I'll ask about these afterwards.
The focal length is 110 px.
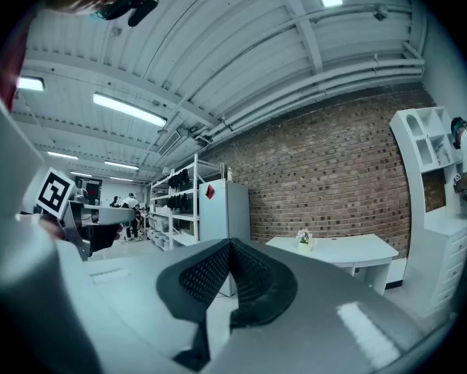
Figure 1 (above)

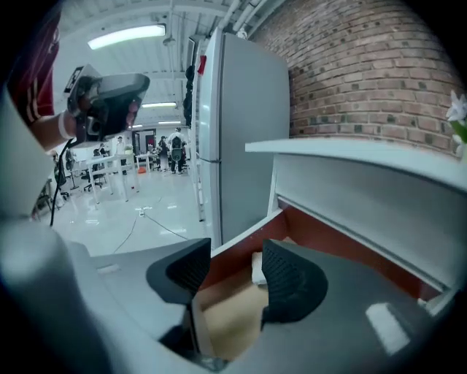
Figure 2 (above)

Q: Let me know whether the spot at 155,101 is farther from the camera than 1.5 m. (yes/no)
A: Yes.
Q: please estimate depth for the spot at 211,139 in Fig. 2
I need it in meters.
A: 0.47 m.
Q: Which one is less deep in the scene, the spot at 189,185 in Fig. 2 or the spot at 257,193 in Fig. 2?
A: The spot at 257,193 in Fig. 2.
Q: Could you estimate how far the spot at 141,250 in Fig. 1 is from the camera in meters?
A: 2.29 m.
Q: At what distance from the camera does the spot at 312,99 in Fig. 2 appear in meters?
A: 0.49 m.
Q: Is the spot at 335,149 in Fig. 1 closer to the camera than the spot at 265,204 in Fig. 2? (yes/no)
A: No.
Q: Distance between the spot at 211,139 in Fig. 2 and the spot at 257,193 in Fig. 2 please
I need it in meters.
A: 0.41 m.
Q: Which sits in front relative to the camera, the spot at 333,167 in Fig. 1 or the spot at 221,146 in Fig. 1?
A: The spot at 333,167 in Fig. 1.
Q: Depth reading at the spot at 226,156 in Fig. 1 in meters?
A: 2.17 m.
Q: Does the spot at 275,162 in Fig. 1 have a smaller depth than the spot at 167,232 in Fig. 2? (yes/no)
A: No.
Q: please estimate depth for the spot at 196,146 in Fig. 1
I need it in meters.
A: 2.44 m.
